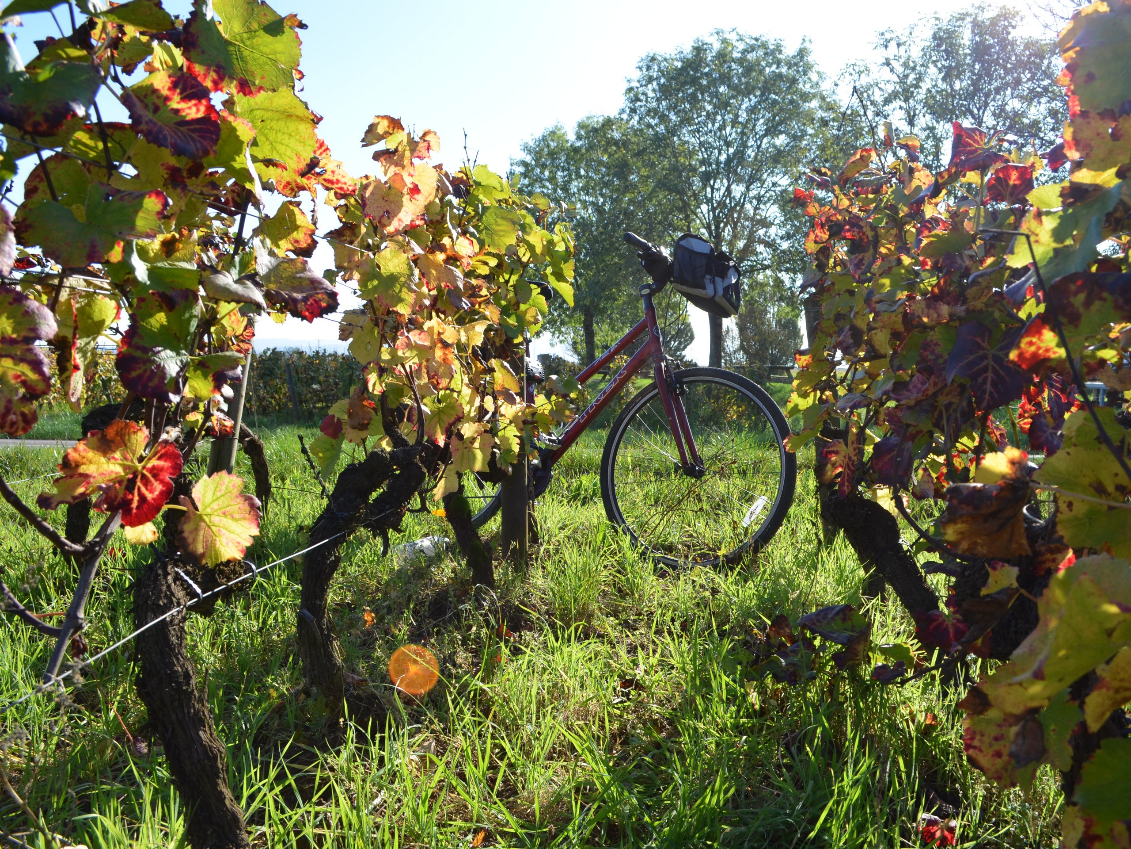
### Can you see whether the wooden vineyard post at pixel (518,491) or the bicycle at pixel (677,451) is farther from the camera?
the bicycle

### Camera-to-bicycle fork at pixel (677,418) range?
9.3 ft

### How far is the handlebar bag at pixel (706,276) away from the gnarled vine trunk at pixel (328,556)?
5.3 ft

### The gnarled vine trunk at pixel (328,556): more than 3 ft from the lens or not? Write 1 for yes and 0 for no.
1

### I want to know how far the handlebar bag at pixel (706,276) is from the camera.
9.2 ft

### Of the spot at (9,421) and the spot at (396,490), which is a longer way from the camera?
the spot at (396,490)

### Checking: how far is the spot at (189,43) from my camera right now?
3.7 ft

